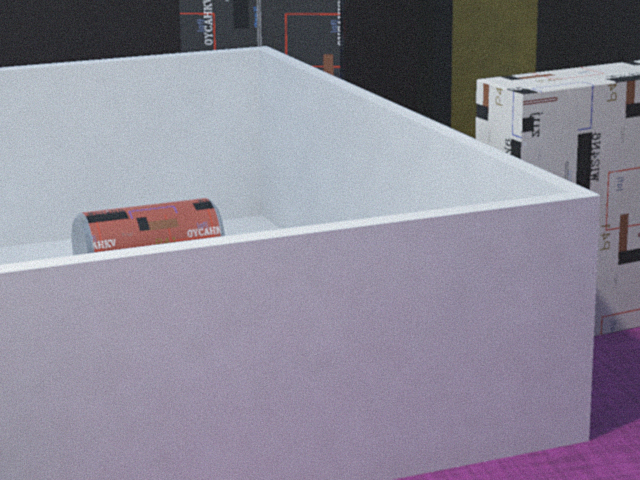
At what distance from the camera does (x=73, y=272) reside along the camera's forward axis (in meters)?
0.856

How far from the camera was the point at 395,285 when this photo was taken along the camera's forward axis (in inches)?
36.93

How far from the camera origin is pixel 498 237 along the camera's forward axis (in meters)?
0.957

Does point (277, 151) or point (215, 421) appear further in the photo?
point (277, 151)

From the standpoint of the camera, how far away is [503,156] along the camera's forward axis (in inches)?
42.40

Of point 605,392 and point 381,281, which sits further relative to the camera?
point 605,392

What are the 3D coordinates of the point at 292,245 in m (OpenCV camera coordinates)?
(-0.016, 0.003, 0.904)

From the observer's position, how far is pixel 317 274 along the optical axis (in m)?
0.915

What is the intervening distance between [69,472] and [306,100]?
58.1cm

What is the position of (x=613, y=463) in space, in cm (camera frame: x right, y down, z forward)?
(18.9, 14.4, 99.5)

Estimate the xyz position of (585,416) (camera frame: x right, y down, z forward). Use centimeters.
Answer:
(17.6, 11.7, 102.1)

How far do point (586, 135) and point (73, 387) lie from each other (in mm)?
472

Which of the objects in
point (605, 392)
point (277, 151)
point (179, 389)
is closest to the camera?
point (179, 389)

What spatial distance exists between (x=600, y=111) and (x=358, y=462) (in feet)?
1.178

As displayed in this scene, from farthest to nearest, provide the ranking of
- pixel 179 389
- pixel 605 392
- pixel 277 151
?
pixel 277 151 > pixel 605 392 > pixel 179 389

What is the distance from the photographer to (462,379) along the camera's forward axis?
3.201ft

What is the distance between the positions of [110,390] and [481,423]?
0.250 meters

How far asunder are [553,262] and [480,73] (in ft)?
13.881

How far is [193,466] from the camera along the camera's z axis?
918 mm

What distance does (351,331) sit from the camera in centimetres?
93.5

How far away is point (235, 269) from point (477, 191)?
27.0cm

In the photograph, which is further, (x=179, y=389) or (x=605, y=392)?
(x=605, y=392)

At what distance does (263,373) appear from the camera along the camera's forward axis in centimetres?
91.9
